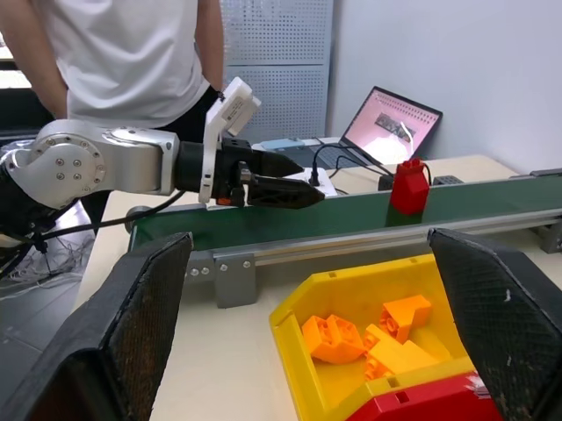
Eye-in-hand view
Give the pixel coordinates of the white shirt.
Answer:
(133, 57)
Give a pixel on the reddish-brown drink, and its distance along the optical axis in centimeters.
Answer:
I can't spot any reddish-brown drink.
